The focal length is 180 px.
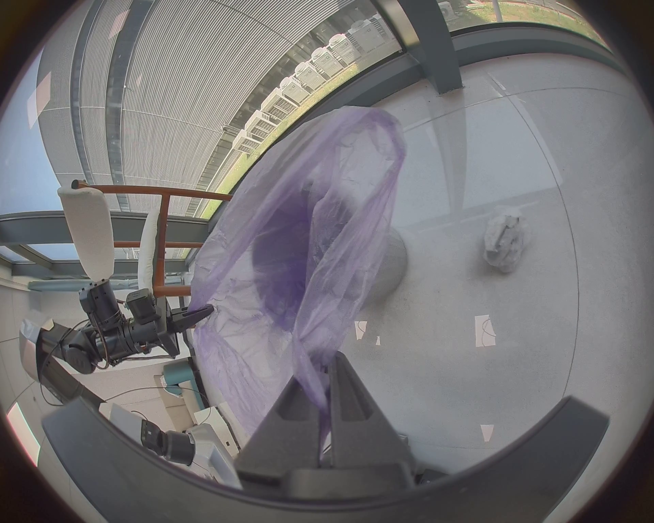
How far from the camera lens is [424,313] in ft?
1.060

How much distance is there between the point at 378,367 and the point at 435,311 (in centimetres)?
19.8

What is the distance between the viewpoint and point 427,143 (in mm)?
298

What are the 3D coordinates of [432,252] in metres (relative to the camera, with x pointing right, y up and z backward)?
(0.211, 0.020, -0.313)

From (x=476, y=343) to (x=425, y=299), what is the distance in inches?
5.32

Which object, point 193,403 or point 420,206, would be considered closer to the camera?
point 420,206

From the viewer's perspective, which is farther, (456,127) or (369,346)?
(369,346)

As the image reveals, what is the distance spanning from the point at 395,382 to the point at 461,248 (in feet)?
1.101

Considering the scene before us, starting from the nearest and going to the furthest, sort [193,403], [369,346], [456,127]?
[456,127] → [369,346] → [193,403]

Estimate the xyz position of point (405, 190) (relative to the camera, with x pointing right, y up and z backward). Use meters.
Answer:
(0.171, 0.154, -0.340)

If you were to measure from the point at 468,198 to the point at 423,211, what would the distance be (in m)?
0.092

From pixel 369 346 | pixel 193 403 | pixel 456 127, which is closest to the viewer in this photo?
pixel 456 127

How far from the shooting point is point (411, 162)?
32.6 centimetres

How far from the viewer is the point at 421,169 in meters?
0.313

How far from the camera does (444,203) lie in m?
0.292

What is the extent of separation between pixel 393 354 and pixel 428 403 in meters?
0.149

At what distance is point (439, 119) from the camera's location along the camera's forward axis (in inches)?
10.61

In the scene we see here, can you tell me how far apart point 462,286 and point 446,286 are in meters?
0.032

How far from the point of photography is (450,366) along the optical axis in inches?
11.01

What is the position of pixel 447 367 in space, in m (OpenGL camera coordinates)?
(0.251, -0.215, -0.283)

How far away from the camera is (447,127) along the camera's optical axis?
0.264m

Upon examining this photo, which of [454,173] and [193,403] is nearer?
[454,173]

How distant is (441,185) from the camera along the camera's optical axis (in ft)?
0.957
